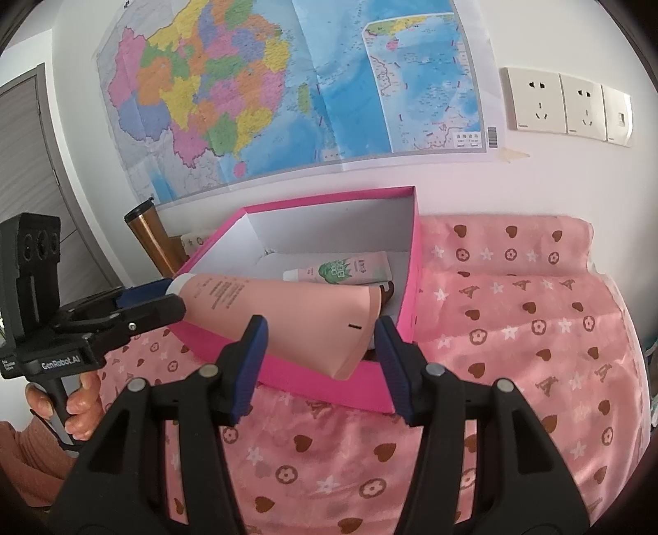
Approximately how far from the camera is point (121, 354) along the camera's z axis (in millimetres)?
351

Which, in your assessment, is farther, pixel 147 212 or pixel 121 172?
pixel 121 172

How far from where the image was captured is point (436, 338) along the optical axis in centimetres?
24.1

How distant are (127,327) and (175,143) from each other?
0.498 m

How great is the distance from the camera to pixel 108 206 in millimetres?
833

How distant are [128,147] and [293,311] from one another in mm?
762

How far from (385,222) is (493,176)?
0.172 m

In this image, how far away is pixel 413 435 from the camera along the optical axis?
0.169 meters

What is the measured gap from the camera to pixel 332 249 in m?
0.414

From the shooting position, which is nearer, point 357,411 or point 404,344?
point 404,344

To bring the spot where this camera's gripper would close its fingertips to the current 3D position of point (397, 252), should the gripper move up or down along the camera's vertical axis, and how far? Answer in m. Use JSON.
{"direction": "up", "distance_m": 0.047}

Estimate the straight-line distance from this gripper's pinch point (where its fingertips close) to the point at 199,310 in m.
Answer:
0.090

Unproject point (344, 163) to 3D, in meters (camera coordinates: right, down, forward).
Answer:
(0.037, -0.141, 0.353)

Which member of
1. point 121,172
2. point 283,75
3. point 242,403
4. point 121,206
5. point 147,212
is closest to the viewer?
point 242,403

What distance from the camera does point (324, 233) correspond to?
400 millimetres

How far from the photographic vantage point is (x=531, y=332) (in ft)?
0.636

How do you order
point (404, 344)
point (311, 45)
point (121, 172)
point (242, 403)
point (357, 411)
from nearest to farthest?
point (242, 403)
point (404, 344)
point (357, 411)
point (311, 45)
point (121, 172)

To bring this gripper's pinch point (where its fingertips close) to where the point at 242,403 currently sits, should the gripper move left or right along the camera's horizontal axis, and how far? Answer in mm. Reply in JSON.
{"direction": "left", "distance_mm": 28}

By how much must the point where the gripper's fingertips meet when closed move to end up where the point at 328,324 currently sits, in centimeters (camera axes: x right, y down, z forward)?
(0.4, -0.2, 0.0)

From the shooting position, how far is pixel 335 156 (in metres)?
0.352

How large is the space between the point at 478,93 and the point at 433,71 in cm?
6.1

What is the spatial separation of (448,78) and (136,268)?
1401 mm

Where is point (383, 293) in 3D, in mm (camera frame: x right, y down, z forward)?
(77, 41, 297)

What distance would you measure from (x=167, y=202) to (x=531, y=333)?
793 mm

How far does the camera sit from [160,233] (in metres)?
0.504

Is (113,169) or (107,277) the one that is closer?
(113,169)

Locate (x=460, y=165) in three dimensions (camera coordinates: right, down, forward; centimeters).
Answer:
(18.8, -12.5, 28.5)
